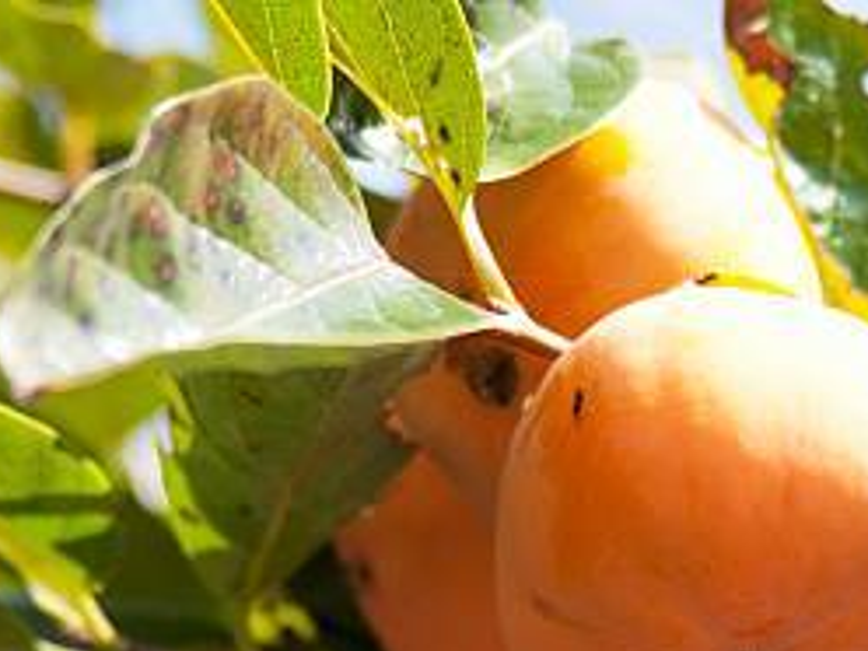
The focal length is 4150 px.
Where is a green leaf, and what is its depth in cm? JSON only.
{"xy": [215, 257], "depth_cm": 59.4}
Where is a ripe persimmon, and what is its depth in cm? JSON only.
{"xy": [736, 533], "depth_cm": 60.2}
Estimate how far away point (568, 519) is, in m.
0.607
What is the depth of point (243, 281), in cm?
59.8
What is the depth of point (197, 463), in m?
0.733
